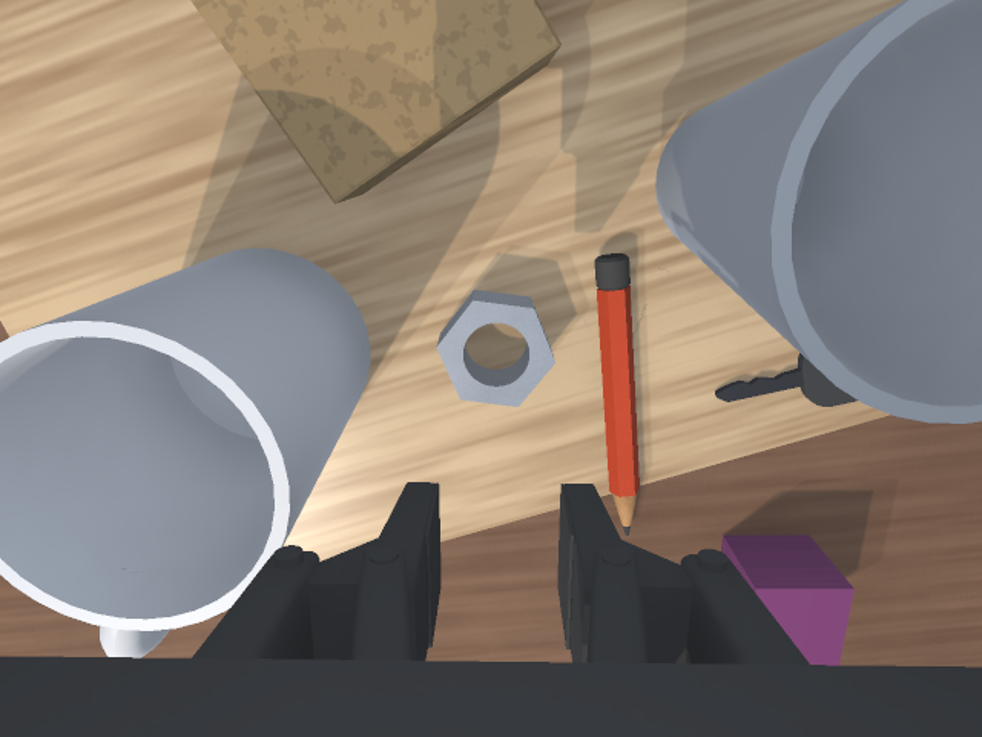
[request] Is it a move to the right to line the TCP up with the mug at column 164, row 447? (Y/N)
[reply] N
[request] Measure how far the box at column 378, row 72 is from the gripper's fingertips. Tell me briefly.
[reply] About 11.0 cm from the box at column 378, row 72.
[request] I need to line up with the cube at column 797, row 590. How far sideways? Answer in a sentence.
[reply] I'd say 9.6 cm to the right.
